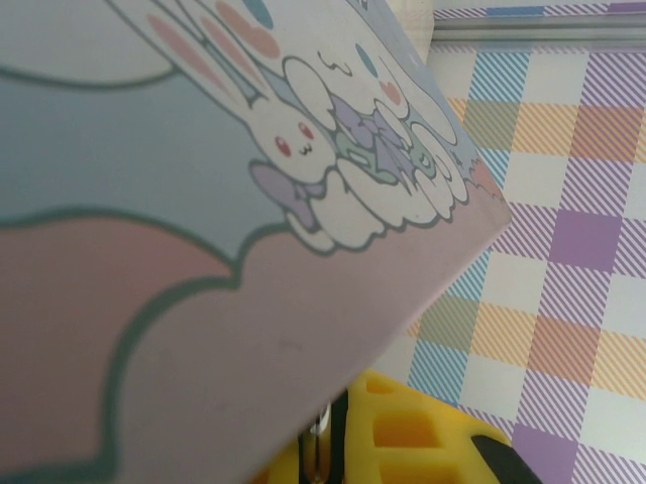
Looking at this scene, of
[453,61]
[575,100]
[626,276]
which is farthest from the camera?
[453,61]

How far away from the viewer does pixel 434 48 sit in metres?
0.743

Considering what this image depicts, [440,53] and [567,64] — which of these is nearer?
[567,64]

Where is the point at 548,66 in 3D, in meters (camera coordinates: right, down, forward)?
(0.399, -0.306, 0.676)

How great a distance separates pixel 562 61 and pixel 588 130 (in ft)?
0.433

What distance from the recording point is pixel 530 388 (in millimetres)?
626

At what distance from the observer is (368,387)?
0.080 m

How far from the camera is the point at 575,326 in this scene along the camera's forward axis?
614 mm

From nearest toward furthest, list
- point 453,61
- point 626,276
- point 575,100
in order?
1. point 626,276
2. point 575,100
3. point 453,61

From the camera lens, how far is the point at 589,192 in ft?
2.065

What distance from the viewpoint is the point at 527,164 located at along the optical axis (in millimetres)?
669

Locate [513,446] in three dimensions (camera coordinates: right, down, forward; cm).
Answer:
(31.3, 32.4, 62.6)

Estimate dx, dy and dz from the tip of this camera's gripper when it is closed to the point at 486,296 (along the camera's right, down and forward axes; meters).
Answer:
(0.284, 0.056, 0.574)

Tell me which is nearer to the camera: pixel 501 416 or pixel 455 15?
pixel 501 416

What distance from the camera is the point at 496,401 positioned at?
2.105 feet

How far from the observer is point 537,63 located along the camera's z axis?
683mm

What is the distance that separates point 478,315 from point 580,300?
15.3 centimetres

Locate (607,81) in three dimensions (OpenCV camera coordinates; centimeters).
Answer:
(47.3, -26.5, 64.0)

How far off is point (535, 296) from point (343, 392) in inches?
26.22

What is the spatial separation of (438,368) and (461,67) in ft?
1.802

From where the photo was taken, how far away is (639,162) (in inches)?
24.01

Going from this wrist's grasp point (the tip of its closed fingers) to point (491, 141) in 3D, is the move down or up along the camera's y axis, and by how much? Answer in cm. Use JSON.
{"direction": "up", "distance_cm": 21.5}

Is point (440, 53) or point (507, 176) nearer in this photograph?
point (507, 176)

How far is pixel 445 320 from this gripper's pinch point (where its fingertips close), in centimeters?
64.0

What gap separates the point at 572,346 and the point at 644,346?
0.299 ft

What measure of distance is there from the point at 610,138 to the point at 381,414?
749 millimetres

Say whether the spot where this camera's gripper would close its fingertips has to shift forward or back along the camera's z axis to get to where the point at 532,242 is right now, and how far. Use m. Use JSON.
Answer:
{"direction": "forward", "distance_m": 0.559}
